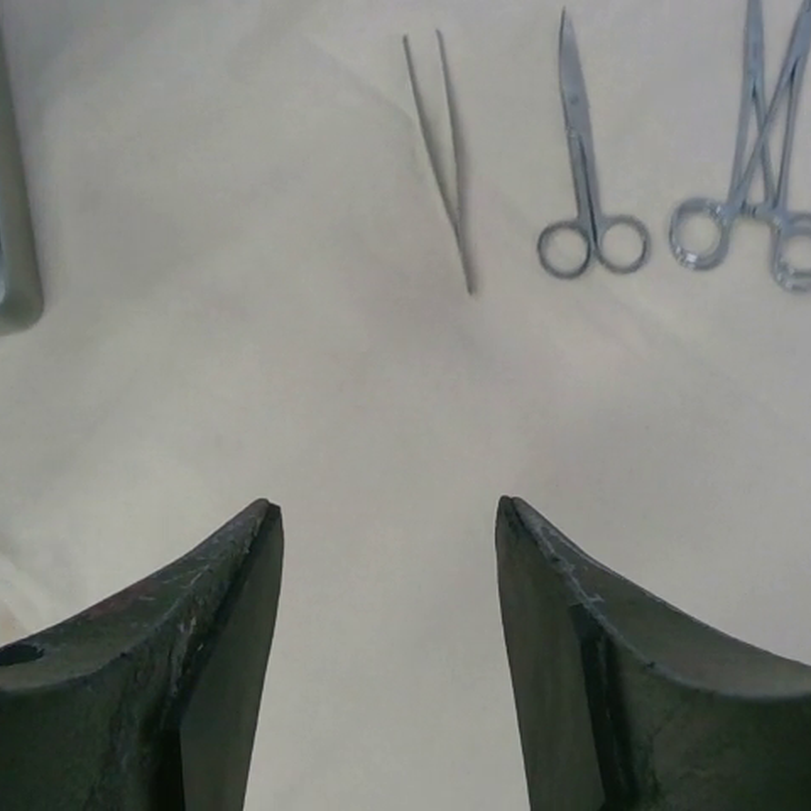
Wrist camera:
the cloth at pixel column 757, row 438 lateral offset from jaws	6.5 inches to the right.
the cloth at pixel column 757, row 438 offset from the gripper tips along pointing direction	4.9 inches.
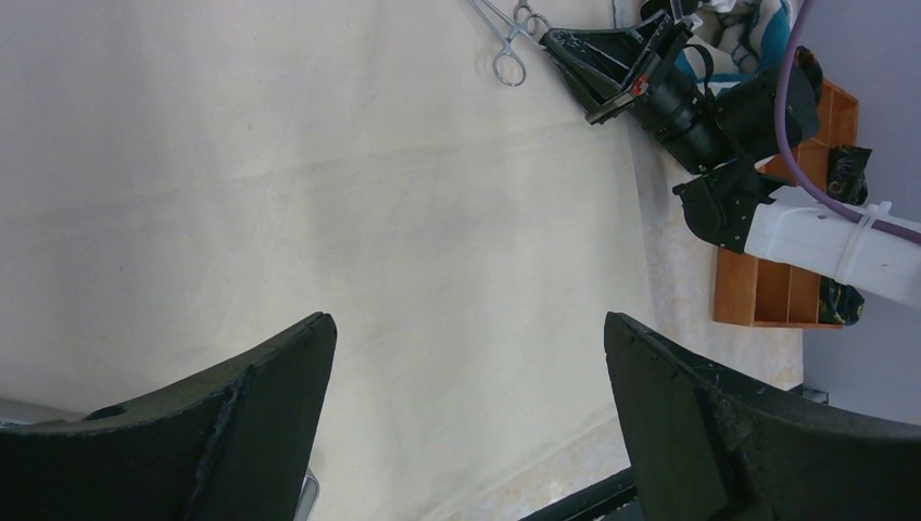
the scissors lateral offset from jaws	2.0 inches to the right.
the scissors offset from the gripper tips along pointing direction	14.1 inches.
